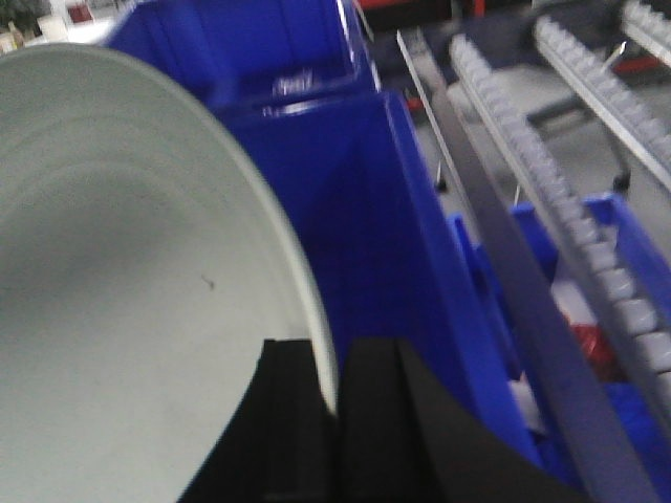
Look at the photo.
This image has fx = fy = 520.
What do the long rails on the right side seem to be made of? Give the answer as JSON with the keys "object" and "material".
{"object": "rails", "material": "metal"}

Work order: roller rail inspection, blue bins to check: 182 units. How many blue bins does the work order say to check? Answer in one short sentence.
The work order says to check 182 units.

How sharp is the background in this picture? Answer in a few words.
Blurry and out of focus.

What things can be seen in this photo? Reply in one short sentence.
A large pale rounded object, dark gripper parts, blue bins and metal rails with rollers are in view.

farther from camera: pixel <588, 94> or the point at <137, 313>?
pixel <588, 94>

